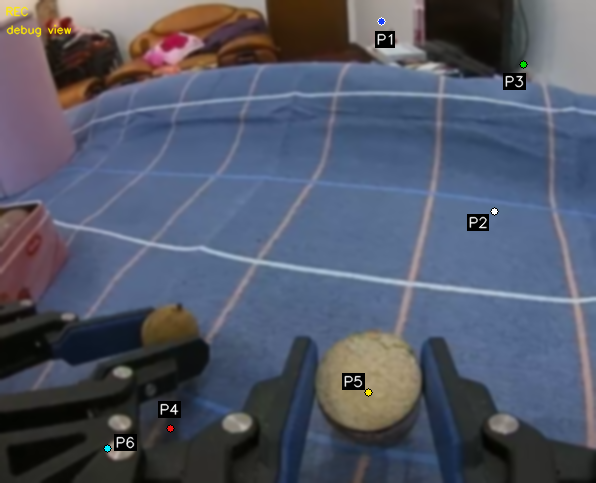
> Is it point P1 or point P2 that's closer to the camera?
point P2
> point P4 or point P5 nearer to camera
point P5
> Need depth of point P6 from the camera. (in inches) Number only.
2.7
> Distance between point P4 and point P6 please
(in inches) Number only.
3.7
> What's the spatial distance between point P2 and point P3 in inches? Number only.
57.8
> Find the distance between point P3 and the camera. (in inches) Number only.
50.2
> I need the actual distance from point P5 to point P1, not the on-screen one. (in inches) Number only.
140.9
